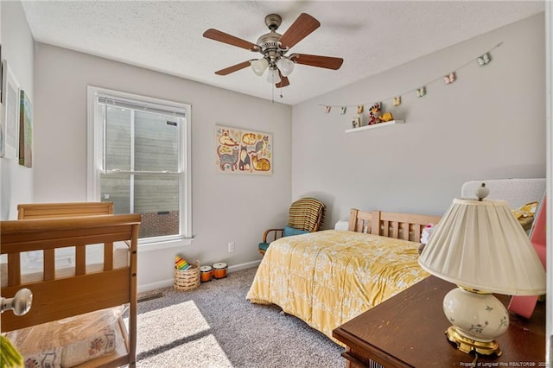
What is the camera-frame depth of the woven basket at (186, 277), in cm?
275.2
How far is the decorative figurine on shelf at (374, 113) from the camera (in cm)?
279.9
